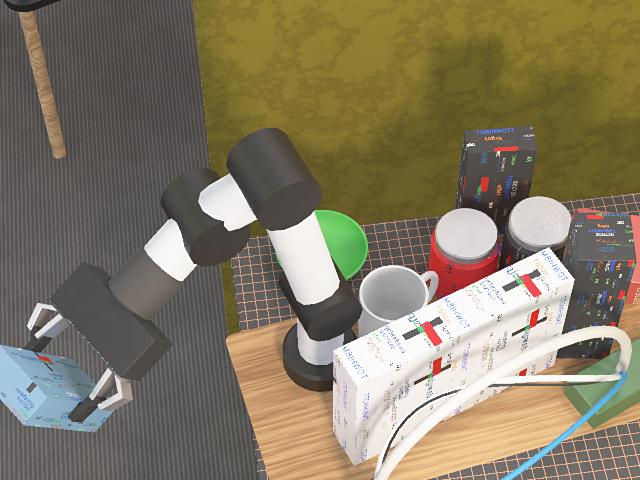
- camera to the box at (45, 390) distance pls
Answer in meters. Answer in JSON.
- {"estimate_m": 1.55}
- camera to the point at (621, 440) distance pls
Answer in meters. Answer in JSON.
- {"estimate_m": 1.81}
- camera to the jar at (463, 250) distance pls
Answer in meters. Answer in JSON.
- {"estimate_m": 1.84}
